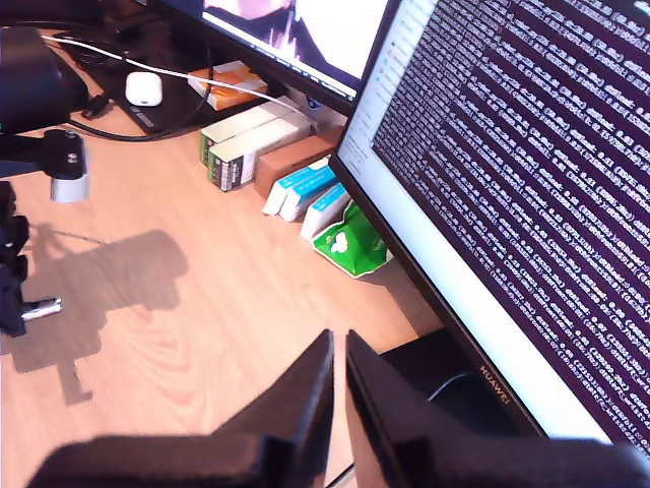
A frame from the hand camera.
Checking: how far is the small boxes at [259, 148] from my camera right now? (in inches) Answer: 23.5
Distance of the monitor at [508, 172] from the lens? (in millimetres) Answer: 329
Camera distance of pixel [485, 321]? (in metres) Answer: 0.364
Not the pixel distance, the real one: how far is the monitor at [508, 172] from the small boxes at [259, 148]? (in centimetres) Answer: 35.4
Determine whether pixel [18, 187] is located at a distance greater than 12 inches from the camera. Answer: Yes
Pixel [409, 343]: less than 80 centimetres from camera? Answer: Yes
